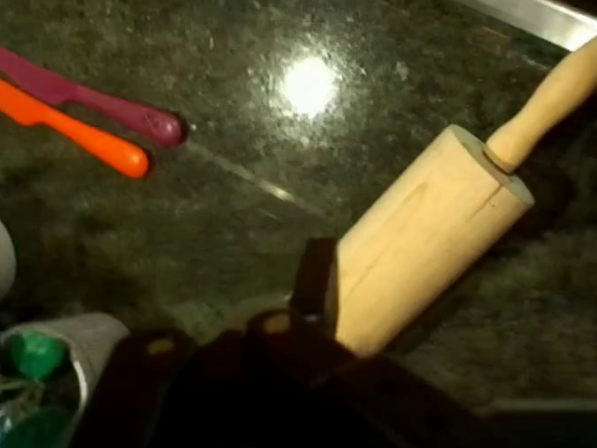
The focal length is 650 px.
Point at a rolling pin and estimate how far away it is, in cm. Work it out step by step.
Location: (458, 197)
Opposite edges: (430, 144), (511, 225)
Size in the image = sqrt((511 - 430)**2 + (225 - 144)**2) = 115 px
Actual size ~ 6.1 cm
Distance from the camera = focal length * actual size / size in the image = 650 * 6.1 / 115 = 34.5 cm
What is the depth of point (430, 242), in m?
0.337
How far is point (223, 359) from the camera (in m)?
0.113
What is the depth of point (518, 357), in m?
0.399
